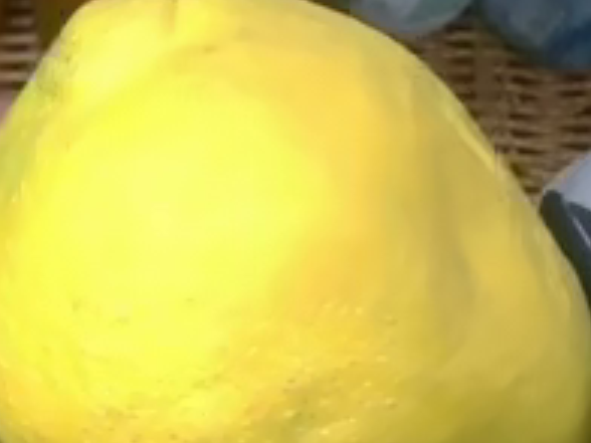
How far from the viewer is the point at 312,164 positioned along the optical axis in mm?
86

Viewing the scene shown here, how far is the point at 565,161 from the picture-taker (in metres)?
0.26

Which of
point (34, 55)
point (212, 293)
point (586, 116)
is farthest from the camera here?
point (586, 116)

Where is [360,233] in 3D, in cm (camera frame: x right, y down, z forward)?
(0.5, 0.1, 8.6)

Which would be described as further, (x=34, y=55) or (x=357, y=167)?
(x=34, y=55)

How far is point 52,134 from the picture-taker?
0.09 meters

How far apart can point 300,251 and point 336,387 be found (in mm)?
12

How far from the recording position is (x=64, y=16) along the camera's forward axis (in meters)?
0.20

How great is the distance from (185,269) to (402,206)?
0.068ft

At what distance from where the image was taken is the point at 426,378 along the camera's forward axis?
0.09 meters

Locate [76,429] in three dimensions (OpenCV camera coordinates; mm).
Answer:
(-20, 19, 86)

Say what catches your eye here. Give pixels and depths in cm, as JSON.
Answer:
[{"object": "big yellow lemon", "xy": [266, 323], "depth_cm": 8.3}]

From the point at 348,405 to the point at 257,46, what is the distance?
35 millimetres

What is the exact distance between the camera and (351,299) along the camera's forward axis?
0.09 m

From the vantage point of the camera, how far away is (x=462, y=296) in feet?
0.30

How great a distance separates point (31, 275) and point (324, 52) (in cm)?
3.5

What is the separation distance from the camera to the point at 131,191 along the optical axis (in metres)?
0.09
